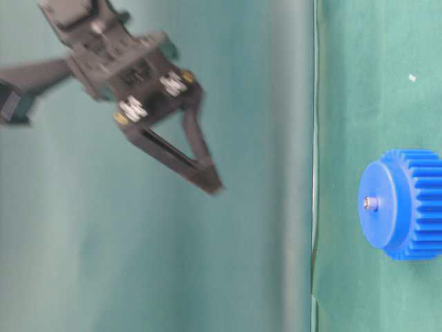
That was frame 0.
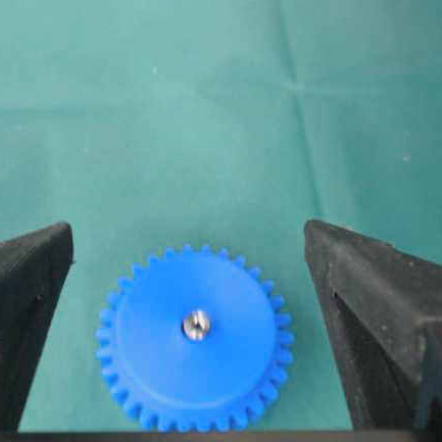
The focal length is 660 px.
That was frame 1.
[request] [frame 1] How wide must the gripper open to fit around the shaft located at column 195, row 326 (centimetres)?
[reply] 1.2
